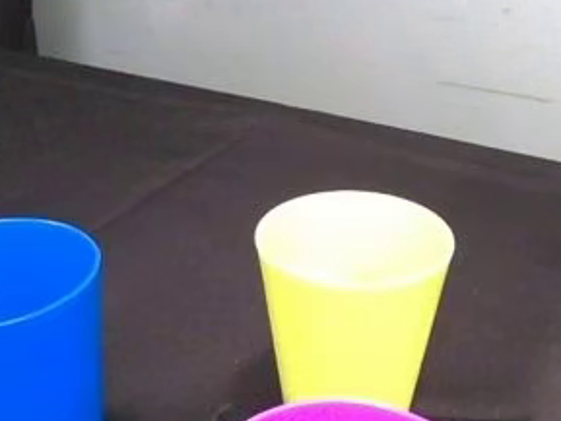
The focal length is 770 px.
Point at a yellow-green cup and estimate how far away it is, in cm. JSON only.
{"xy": [354, 260], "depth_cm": 27.9}
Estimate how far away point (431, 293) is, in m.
0.235
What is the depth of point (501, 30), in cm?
74.5
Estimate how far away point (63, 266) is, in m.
0.256
